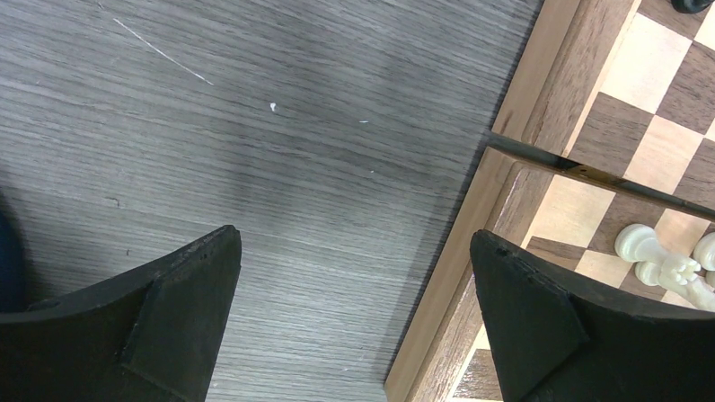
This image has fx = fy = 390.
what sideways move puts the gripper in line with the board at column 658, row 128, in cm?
Right: 12.5 cm
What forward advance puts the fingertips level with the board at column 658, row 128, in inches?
Approximately 1.5 in
